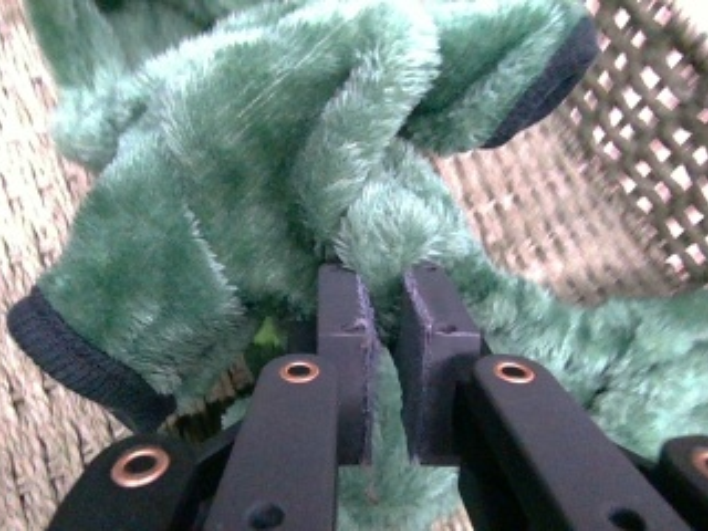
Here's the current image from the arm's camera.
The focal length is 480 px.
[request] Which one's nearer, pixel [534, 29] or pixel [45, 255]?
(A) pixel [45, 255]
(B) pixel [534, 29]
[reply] B
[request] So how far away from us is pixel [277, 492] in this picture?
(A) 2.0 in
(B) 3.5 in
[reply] A
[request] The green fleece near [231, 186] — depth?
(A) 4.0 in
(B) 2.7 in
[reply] A
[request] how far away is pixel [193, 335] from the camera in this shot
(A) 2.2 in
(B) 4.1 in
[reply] B
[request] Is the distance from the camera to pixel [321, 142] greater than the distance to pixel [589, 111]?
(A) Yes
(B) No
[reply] B
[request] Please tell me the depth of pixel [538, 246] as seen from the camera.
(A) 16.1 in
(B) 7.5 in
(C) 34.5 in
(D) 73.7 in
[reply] B
